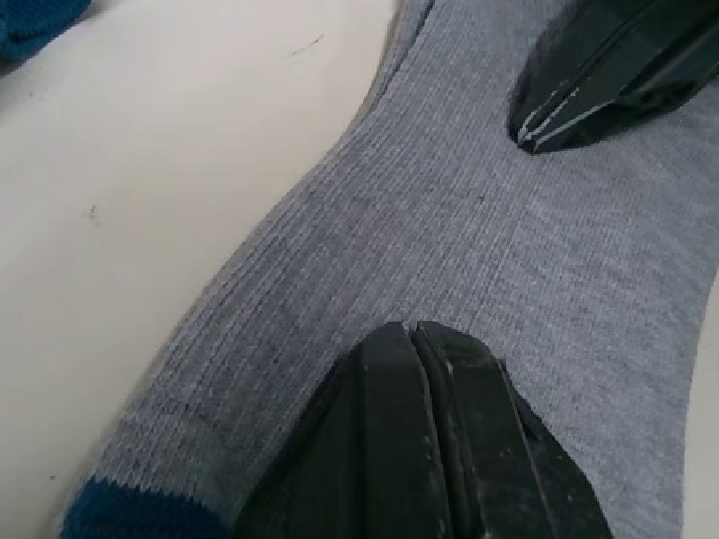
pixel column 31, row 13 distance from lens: 114 millimetres
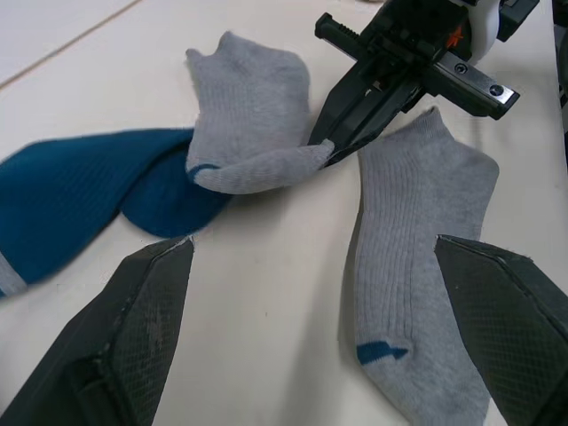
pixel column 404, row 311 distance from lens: 165 millimetres
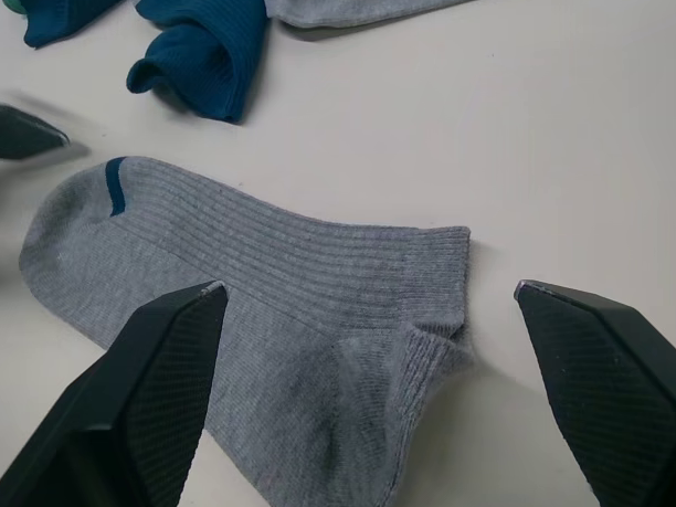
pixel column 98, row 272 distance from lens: 174 millimetres
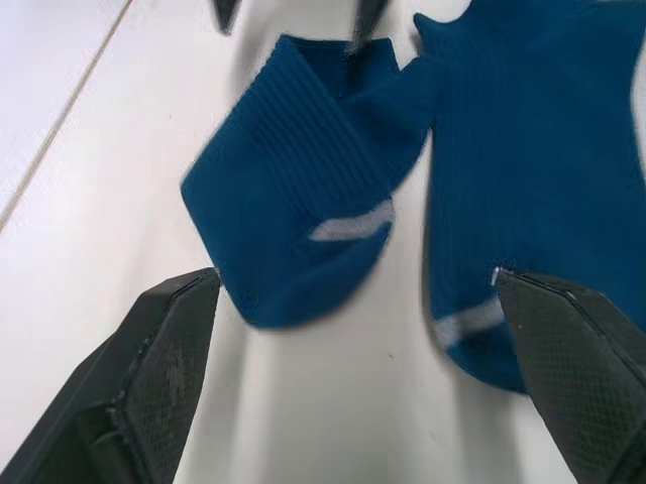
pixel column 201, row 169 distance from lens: 152 millimetres
